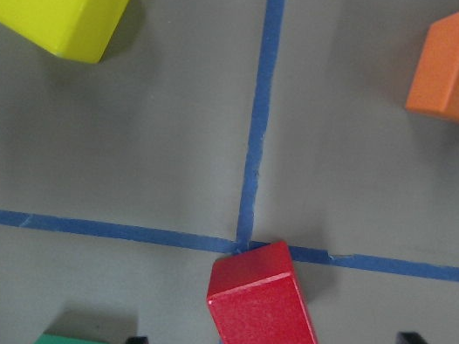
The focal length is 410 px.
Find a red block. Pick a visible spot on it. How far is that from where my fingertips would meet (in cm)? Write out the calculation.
Where the fingertips would meet: at (269, 343), depth ~ 16.0 cm
Red block: at (256, 306), depth ~ 21.5 cm
Ahead = object depth - fingertip depth = 21.5 - 16.0 = 5.5 cm
Right of the fingertips ~ -0.3 cm
Down from the fingertips ~ 0.0 cm
Total distance = sqrt(ahead**2 + right**2 + down**2) = sqrt(5.5**2 + (-0.3)**2 + 0.0**2) = 5.5 cm
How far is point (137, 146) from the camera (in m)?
0.246
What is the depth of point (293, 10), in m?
0.225
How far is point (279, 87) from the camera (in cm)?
23.5
